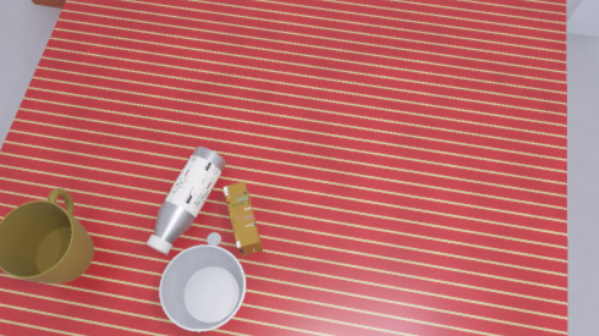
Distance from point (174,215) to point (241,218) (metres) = 0.087
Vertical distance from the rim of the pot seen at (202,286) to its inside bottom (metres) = 0.056
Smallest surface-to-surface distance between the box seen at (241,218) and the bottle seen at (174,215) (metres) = 0.022
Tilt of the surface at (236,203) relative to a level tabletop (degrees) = 0
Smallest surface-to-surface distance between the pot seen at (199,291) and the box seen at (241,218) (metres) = 0.013
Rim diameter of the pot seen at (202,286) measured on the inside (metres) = 0.098
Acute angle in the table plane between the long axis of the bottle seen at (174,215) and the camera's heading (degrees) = 29
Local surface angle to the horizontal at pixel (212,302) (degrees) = 0
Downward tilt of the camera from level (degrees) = 67
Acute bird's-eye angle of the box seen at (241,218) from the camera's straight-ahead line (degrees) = 11
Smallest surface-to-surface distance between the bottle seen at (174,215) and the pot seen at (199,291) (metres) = 0.030
